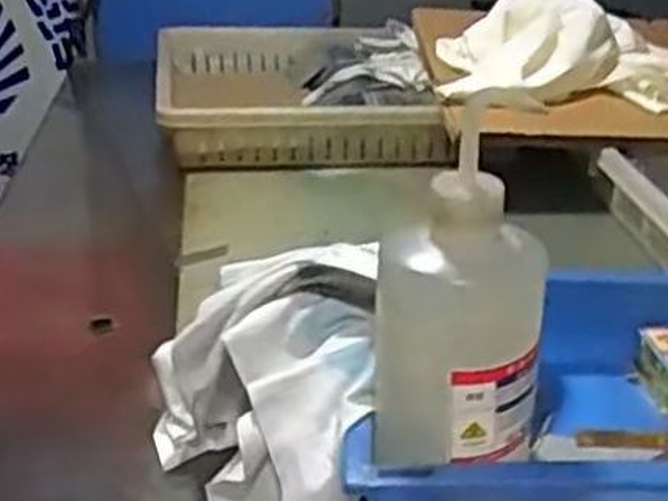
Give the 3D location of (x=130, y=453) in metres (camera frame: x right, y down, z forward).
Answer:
(-0.115, 0.115, 0.581)

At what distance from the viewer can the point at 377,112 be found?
1.043m

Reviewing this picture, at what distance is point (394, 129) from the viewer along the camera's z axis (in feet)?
3.432

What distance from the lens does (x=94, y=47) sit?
1576 millimetres

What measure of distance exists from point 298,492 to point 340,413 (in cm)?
4.0

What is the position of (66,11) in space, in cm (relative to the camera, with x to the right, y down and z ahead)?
(-39.1, -35.0, 152.4)

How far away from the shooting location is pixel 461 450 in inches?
16.75

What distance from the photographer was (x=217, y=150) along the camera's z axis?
103.7 cm

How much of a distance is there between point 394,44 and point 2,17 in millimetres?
629

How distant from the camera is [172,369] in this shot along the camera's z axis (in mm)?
590

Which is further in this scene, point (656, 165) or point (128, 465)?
point (656, 165)

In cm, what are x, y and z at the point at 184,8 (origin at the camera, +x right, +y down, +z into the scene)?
(-22.7, -37.0, 157.8)

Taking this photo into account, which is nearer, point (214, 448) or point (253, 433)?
point (253, 433)

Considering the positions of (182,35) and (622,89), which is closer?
(622,89)

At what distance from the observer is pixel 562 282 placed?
60.0 cm

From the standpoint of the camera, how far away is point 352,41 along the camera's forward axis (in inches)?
53.94

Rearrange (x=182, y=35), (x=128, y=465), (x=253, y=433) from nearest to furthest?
(x=253, y=433)
(x=128, y=465)
(x=182, y=35)

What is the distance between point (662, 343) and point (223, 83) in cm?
90.8

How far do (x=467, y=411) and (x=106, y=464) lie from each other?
23.9cm

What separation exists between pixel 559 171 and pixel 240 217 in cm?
33.0

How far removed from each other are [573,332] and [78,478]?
0.296 meters

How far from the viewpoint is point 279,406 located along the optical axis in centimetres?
47.9

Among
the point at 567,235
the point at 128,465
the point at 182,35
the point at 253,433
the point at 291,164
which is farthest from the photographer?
the point at 182,35
